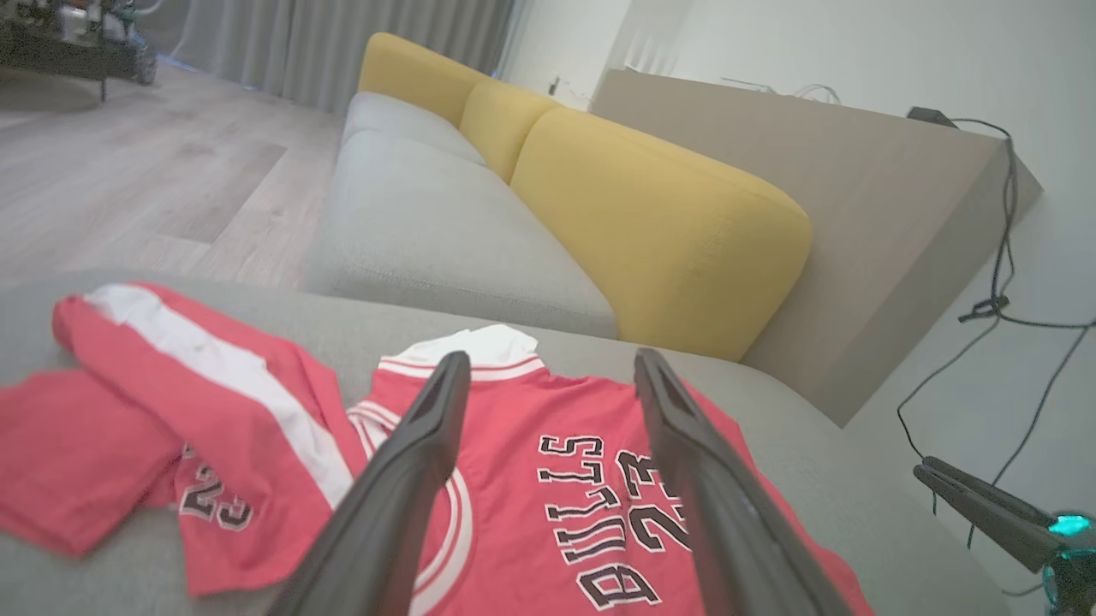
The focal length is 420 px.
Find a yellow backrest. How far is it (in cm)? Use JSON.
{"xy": [682, 233], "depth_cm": 80.3}
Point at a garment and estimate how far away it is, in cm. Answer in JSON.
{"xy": [557, 537], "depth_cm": 29.6}
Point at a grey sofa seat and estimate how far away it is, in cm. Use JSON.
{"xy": [922, 578], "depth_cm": 43.0}
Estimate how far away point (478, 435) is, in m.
0.35
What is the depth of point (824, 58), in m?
1.21
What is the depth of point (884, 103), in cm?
104.5
